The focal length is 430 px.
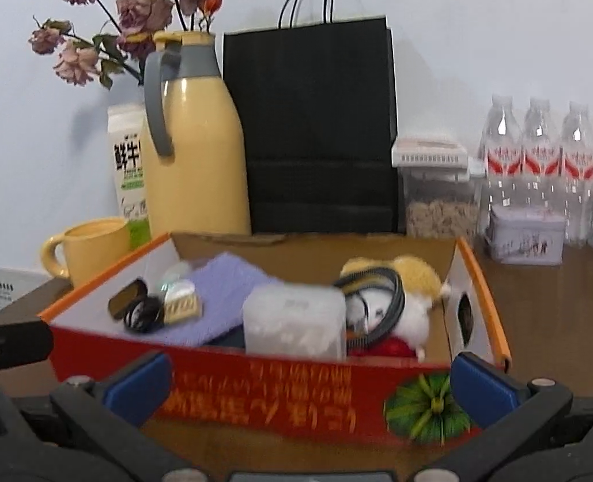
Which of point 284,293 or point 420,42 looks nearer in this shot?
point 284,293

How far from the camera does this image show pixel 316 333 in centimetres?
25.7

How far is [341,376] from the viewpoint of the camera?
0.230 metres

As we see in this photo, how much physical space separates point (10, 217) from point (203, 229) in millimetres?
847

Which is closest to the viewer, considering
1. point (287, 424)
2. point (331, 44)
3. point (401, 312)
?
point (287, 424)

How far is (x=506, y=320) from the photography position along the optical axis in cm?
38.8

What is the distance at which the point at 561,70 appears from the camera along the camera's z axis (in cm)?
54.4

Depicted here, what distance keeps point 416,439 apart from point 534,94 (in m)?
0.573

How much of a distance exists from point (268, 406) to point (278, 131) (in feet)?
1.465

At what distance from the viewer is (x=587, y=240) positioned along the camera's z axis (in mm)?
576

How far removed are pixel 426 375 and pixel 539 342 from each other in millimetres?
198

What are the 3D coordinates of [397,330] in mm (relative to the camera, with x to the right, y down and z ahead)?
(74, 66, 307)

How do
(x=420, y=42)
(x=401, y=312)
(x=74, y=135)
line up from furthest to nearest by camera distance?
(x=74, y=135) > (x=420, y=42) > (x=401, y=312)

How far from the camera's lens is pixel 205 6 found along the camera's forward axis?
0.467m

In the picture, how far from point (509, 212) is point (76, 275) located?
23.02 inches

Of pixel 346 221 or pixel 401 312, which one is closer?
pixel 401 312

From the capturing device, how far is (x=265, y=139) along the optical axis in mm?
624

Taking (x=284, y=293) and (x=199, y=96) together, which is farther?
(x=199, y=96)

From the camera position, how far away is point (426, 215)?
0.558 m

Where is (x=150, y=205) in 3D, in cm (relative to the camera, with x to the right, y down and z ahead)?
(-19.2, -4.7, 54.1)

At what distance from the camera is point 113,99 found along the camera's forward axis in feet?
2.626

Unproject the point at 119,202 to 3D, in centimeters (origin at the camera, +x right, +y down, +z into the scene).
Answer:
(-27.9, -6.1, 63.6)

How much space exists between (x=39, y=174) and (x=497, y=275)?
39.97 inches
